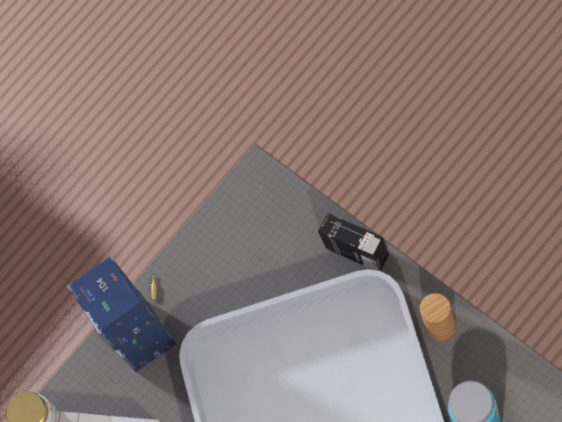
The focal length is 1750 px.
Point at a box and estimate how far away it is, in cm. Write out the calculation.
Position in the image: (353, 242)
Edge pixels: (319, 227), (387, 257)
Span in the image = √((387 − 319)² + (257 − 227)²) = 74 px
Real span ≈ 10.5 cm
Depth = focal length × real span ÷ span in the image = 1750 × 10.5 ÷ 74 = 248.3 cm
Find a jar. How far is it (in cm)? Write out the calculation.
Position in the image: (472, 403)
Edge pixels: (449, 401), (495, 401)
Span in the image = 495 − 449 = 46 px
Real span ≈ 5.8 cm
Depth = focal length × real span ÷ span in the image = 1750 × 5.8 ÷ 46 = 220.7 cm
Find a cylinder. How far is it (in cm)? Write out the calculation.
Position in the image: (437, 316)
Edge pixels: (424, 321), (451, 312)
Span in the image = √((451 − 424)² + (321 − 312)²) = 28 px
Real span ≈ 3.8 cm
Depth = focal length × real span ÷ span in the image = 1750 × 3.8 ÷ 28 = 237.5 cm
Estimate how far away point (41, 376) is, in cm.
341.3
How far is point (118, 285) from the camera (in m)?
2.260
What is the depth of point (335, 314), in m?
2.396
